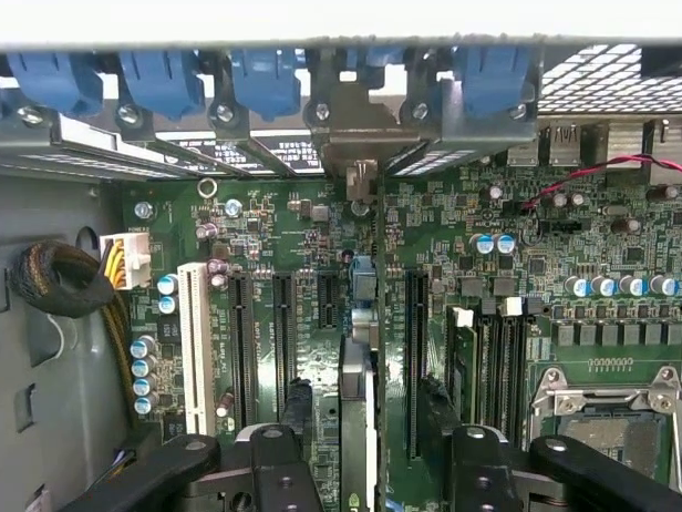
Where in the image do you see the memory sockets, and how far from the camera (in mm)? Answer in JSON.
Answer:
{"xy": [502, 364], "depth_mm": 206}

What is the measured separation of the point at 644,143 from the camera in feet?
0.569

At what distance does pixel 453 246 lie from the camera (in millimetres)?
203

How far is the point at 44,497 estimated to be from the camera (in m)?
0.158

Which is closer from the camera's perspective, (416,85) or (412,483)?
(416,85)

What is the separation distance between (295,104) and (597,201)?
0.174m

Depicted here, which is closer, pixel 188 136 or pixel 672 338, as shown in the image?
pixel 188 136

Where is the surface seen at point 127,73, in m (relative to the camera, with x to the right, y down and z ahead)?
(-0.038, -0.032, 0.076)

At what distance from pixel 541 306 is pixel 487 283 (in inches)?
1.14

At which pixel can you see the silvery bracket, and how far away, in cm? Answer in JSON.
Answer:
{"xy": [358, 142], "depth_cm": 9.3}

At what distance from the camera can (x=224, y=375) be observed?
207 millimetres

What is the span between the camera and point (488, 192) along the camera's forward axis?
0.635 feet

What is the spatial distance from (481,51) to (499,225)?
13.7cm

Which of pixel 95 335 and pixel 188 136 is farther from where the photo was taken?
pixel 95 335

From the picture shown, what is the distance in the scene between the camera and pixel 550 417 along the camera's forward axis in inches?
8.30

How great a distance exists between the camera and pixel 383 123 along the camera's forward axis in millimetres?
91

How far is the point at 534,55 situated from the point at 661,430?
213 mm

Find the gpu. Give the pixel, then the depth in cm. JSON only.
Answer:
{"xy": [361, 375], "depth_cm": 14.2}

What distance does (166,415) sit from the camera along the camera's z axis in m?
0.207

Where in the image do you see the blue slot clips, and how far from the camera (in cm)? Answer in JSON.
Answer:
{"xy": [264, 75], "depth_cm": 7.8}

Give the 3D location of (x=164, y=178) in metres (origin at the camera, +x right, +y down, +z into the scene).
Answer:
(-0.077, -0.034, 0.190)
